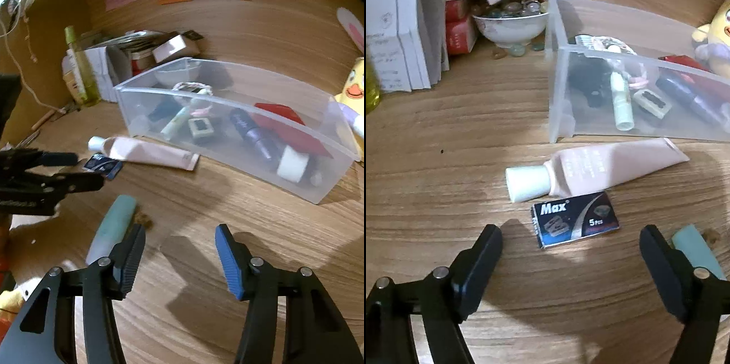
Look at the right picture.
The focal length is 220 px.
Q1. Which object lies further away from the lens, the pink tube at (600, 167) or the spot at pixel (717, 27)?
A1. The spot at pixel (717, 27).

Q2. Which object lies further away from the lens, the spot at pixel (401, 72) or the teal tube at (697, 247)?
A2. The spot at pixel (401, 72).

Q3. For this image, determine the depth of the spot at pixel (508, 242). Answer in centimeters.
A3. ~12.6 centimeters.

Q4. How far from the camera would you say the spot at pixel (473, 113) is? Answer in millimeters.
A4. ~183 millimeters.

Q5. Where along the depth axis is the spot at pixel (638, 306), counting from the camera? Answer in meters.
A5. ~0.106 meters.

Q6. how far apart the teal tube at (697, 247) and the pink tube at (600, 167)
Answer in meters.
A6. ~0.084 meters.

